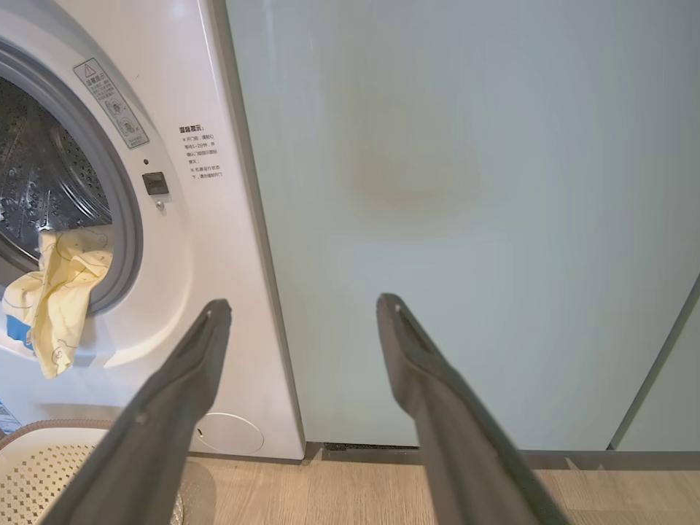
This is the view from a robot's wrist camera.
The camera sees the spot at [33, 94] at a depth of 290 mm.
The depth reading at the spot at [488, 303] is 384 mm.
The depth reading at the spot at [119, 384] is 477 mm.
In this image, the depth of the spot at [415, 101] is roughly 283 mm.
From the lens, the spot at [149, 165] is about 329 mm away.
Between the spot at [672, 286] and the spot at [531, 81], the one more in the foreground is the spot at [531, 81].
